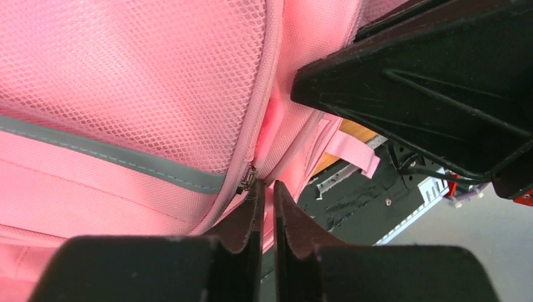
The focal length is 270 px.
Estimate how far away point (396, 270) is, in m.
0.031
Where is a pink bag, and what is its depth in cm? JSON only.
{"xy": [150, 116], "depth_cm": 11.0}
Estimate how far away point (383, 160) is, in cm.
32.1
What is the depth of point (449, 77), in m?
0.090
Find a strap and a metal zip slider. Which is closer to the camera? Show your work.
Strap: pixel (345, 147), depth ≈ 28.0 cm
Metal zip slider: pixel (245, 185), depth ≈ 12.6 cm
Comparison: 12.6 < 28.0
Closer: metal zip slider
